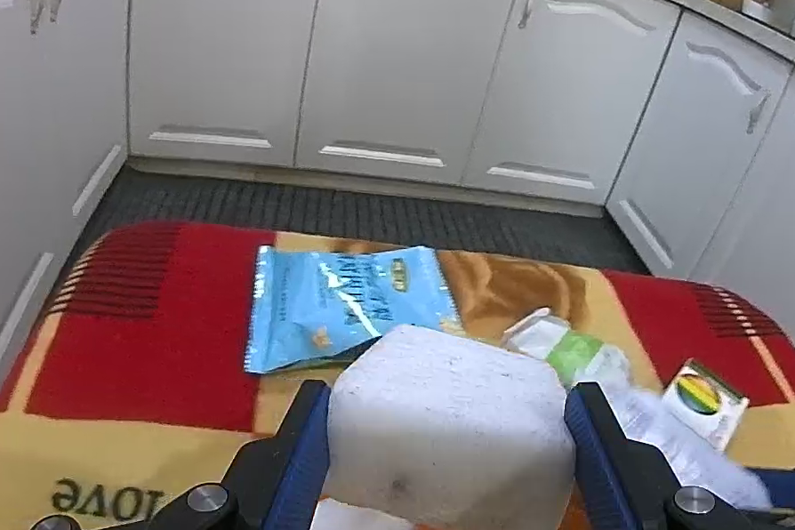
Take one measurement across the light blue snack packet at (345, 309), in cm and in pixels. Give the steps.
Physical size ≈ 11.9 cm
Edges: (252, 309), (456, 309)
Size in pixels = 456 - 252 = 204 px
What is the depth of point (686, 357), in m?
0.377
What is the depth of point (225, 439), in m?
0.242
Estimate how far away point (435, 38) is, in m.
1.224
